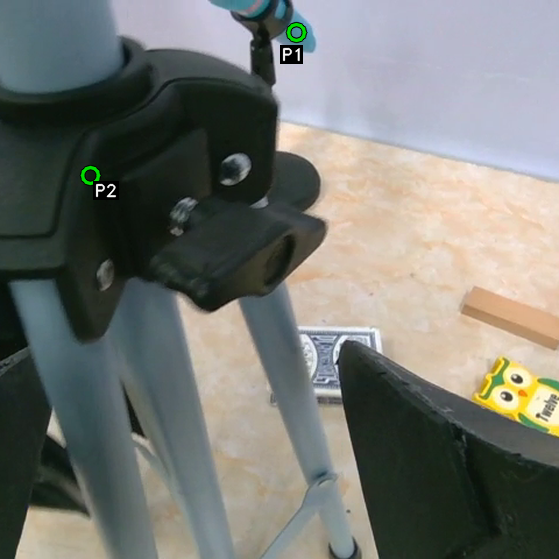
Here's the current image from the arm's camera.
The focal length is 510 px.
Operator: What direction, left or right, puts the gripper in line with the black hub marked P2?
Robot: From what I can see, left.
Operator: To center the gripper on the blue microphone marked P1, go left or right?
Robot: Should be right.
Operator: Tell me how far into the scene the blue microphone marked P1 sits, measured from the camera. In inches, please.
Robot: It's roughly 19 in from the lens.
